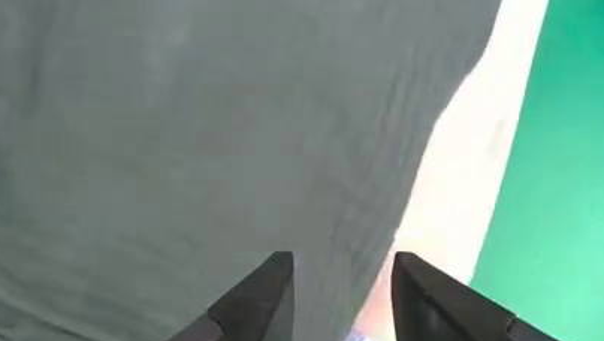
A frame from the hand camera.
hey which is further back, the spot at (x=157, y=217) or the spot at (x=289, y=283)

the spot at (x=157, y=217)

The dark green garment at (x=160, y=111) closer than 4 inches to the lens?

no

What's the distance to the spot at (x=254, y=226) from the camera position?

approx. 8.6 inches

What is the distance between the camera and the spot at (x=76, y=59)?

approx. 8.1 inches

